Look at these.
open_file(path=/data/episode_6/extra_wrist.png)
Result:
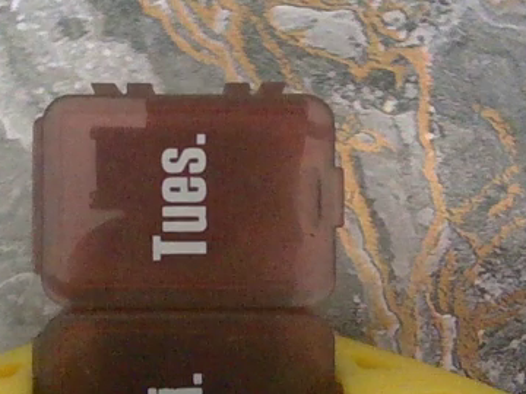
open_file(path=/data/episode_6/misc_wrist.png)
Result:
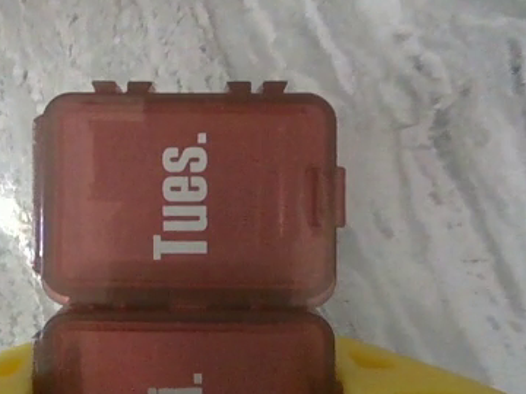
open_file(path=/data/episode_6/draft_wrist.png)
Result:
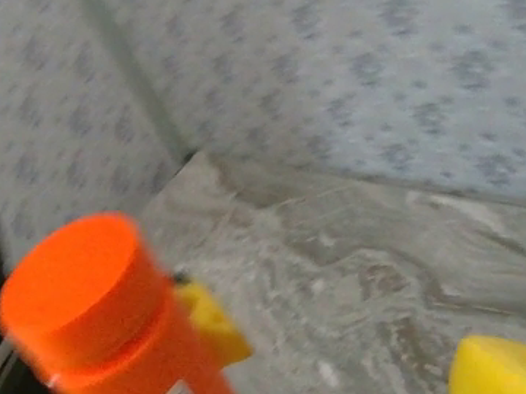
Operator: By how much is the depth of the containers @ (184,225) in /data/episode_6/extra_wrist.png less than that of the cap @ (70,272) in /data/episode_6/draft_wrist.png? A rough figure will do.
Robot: 10 centimeters
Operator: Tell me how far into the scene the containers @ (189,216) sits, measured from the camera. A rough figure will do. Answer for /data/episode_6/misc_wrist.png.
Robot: 7 centimeters
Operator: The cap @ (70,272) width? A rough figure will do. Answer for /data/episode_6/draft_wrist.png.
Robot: 5 centimeters
